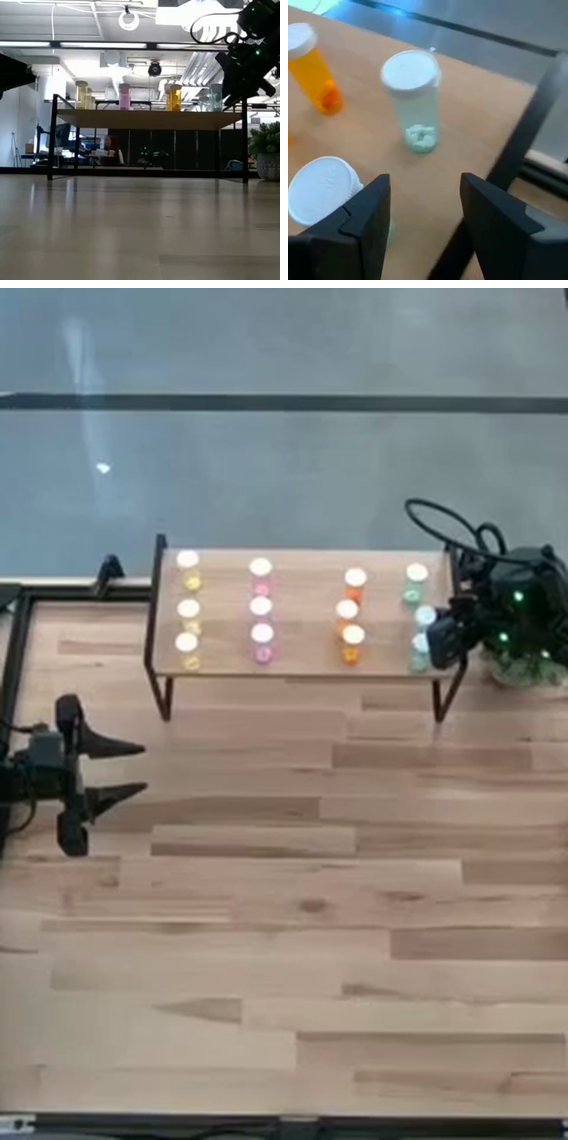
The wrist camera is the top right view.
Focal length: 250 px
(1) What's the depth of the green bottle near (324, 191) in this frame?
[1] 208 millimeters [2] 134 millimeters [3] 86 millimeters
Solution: 3
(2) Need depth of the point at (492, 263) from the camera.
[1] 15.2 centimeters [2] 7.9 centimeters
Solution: 2
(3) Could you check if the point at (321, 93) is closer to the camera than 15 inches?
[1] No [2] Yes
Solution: 2
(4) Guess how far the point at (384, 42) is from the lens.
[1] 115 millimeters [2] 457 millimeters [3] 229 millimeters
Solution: 3
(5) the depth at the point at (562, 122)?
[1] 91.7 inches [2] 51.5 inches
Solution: 2
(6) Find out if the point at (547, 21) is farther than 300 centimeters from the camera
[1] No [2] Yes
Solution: 1
